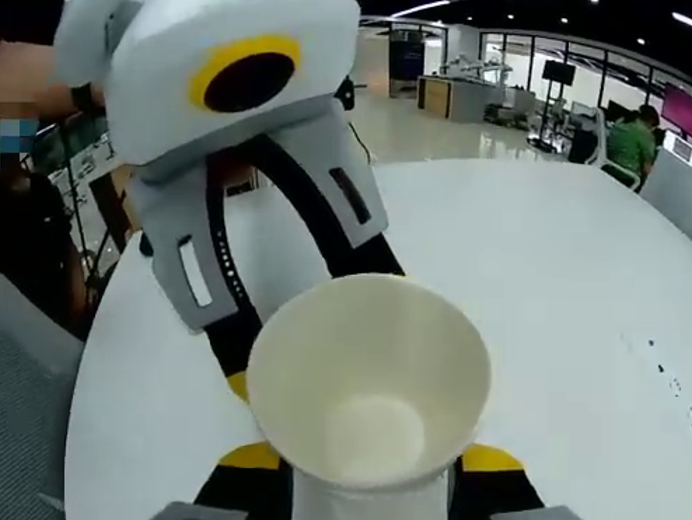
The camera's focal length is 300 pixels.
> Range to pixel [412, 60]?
Roughly 427.3 centimeters from the viewpoint.
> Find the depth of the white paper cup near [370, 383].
Somewhere near 10.9 centimeters.
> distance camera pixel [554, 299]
It's roughly 24.3 centimeters from the lens.
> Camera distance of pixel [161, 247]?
It's 9.3 centimeters away.
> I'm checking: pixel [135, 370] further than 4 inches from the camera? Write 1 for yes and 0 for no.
1
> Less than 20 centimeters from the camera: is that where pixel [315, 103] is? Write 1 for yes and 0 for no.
1
